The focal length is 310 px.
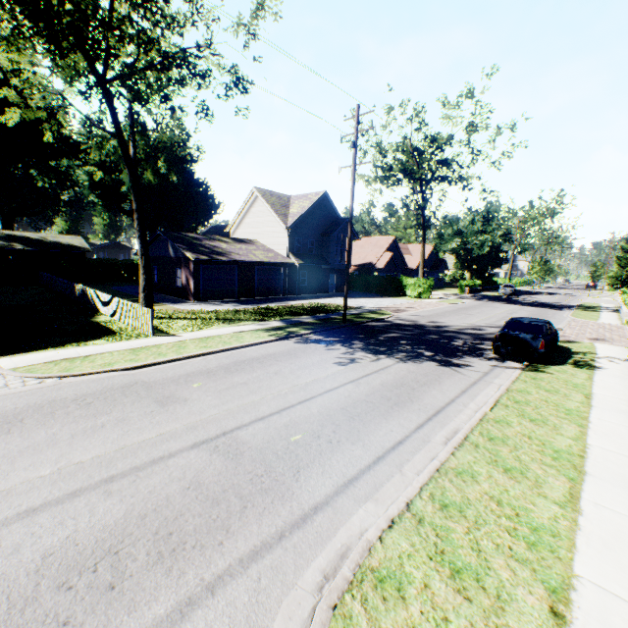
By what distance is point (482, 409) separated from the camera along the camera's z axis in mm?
8070

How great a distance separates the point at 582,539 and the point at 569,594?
1.08 meters

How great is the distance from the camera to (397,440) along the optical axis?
6691 mm

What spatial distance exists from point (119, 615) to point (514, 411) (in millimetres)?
8638

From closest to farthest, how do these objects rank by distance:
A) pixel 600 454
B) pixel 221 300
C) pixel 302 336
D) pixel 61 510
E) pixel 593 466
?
pixel 61 510
pixel 593 466
pixel 600 454
pixel 302 336
pixel 221 300

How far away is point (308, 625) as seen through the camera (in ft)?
10.4

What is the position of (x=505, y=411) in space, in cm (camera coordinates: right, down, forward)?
(490, 249, 802)

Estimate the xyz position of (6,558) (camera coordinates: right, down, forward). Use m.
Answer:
(-3.64, 2.89, 3.71)

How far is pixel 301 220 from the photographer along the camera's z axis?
3291 cm

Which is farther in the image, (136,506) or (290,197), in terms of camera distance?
(290,197)

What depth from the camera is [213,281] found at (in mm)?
26516

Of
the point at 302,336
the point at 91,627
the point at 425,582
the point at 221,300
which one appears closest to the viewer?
the point at 91,627

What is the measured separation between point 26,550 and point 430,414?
25.0 feet

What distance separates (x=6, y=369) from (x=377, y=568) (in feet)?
37.3

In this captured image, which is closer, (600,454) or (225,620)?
(225,620)

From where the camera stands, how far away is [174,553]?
3873mm

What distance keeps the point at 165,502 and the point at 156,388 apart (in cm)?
465

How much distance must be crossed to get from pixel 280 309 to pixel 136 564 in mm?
19287

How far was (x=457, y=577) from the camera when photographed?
12.0 ft

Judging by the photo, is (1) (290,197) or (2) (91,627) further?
(1) (290,197)

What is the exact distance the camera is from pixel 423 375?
1073 centimetres

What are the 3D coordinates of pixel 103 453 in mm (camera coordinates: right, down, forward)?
(-3846, 2555, 5738)

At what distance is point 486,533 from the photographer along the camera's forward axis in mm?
4289
